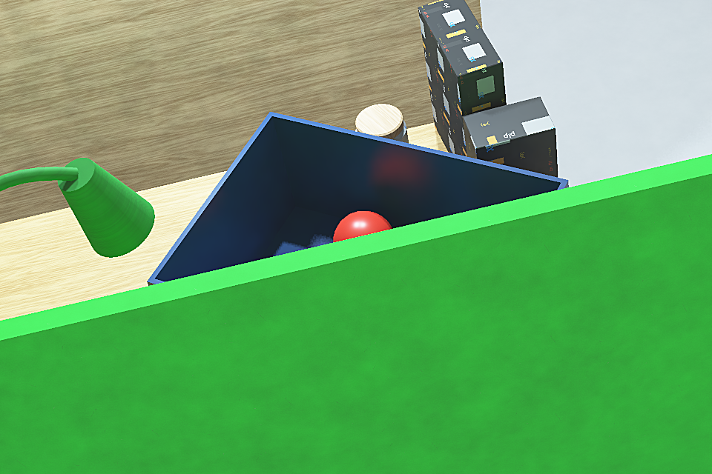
How much more distant from the viewpoint is the spot at column 366, row 95 than the spot at column 633, row 229? -> 122 centimetres
How much more distant from the viewpoint is the spot at column 85, row 155 than the spot at column 400, row 158? -> 62 centimetres
How much more distant from the viewpoint is the spot at column 246, row 124 than the box @ column 458, row 69? -> 64 centimetres
How much more distant from the viewpoint is the spot at column 681, row 35 than the spot at column 279, row 230? -> 130 centimetres
Can you measure the spot at column 681, row 35 to the box @ column 458, row 69? -> 160 centimetres
Judging from the image, how far is the spot at column 366, row 95 from the spot at column 279, row 230? -> 55 centimetres
